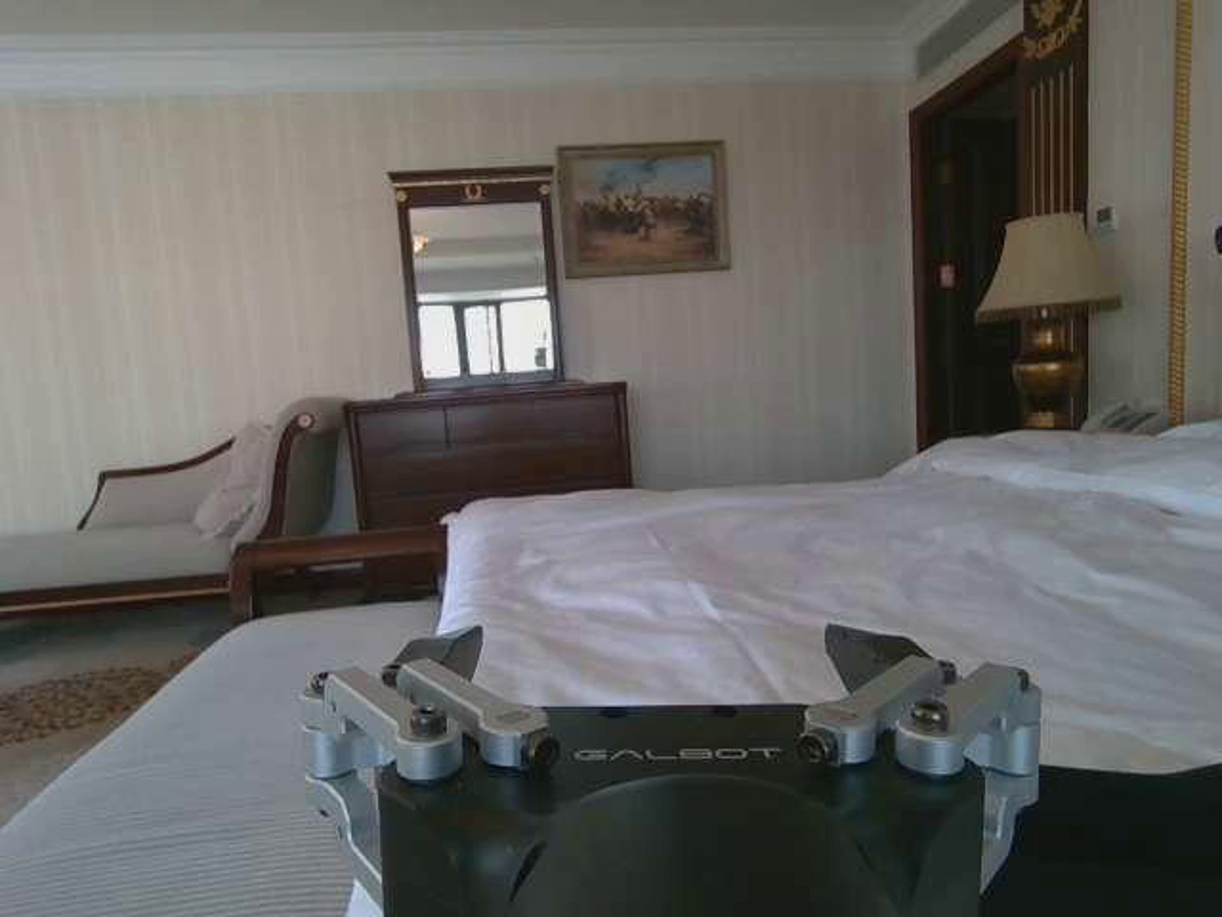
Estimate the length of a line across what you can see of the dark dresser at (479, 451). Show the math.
True size ≈ 112.7 cm
Edges: (353, 466), (627, 435)
Size in the image = √((627 − 353)² + (466 − 435)²) = 276 px
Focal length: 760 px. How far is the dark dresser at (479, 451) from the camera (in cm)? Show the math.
Distance = focal length × true size / size in the image = 760 × 112.7 / 276 = 310.3 cm
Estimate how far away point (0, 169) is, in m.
3.21
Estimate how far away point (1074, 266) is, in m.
2.37
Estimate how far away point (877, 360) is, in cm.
381.0
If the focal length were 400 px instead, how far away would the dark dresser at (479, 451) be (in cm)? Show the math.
Distance = focal length × true size / size in the image = 400 × 112.7 / 276 = 163.3 cm
